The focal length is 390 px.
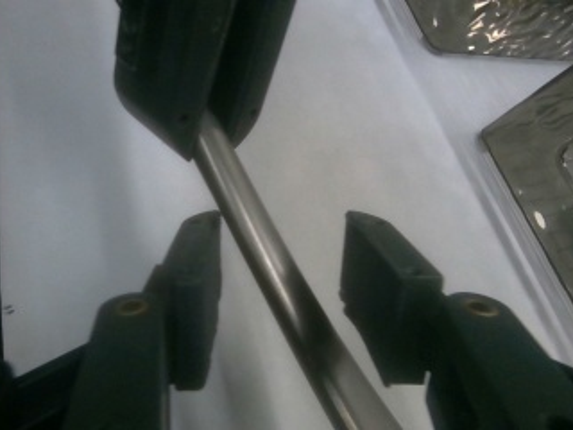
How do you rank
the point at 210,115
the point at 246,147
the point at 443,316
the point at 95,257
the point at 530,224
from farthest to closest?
the point at 530,224 > the point at 246,147 > the point at 95,257 > the point at 210,115 > the point at 443,316

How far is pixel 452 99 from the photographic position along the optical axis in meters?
0.251

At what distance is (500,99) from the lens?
0.895 feet

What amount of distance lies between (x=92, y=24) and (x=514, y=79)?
0.911 ft

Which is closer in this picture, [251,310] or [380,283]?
[380,283]

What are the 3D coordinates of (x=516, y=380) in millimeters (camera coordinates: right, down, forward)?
(30, 22, 54)

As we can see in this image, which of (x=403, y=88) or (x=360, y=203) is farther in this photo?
(x=403, y=88)

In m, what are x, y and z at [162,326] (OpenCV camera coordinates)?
(-0.019, 0.017, 0.059)

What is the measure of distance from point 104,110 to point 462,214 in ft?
0.591

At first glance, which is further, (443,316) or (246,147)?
(246,147)

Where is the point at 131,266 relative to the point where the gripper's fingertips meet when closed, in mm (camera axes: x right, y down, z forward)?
(-51, 11, 18)

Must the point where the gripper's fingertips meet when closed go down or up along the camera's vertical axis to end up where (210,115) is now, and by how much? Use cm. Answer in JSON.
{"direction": "up", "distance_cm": 3.1}

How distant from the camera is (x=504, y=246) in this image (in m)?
0.214

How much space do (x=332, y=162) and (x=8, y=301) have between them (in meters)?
0.142

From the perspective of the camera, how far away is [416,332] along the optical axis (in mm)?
76

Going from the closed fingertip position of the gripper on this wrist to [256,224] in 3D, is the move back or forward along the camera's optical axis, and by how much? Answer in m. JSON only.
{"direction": "back", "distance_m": 0.027}

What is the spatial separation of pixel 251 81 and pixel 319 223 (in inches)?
3.62

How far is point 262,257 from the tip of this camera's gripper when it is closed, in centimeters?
2.7

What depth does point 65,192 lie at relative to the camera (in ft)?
0.430

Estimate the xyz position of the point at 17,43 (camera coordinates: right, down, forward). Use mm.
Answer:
(-108, -69, 146)

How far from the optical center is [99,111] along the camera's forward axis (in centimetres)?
14.9

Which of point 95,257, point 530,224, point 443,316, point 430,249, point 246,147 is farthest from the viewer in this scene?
point 530,224

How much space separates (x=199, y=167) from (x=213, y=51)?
2.8 cm

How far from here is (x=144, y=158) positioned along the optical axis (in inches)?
5.87

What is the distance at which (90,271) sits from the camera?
0.124m

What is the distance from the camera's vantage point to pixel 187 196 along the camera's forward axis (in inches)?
5.91

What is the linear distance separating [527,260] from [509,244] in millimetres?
12
